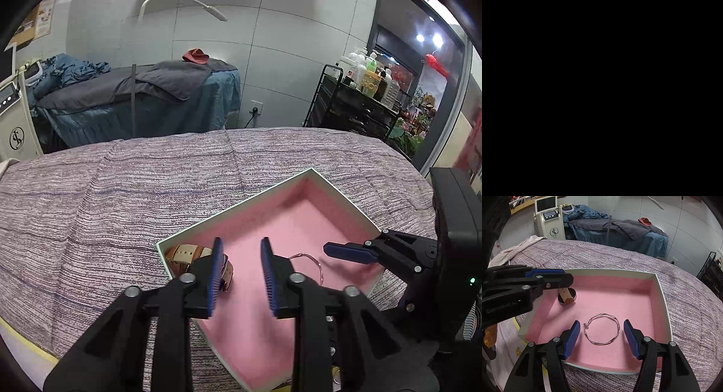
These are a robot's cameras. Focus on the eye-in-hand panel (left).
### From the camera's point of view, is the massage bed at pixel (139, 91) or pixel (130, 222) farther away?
Probably the massage bed at pixel (139, 91).

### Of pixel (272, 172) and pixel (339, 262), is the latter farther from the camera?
no

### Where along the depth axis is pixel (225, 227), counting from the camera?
Somewhere near 18.6 cm.

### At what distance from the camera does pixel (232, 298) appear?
Maybe 15.9 cm.

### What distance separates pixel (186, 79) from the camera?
58.9 cm.

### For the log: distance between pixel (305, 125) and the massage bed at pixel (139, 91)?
Best guess: 107.4 cm.

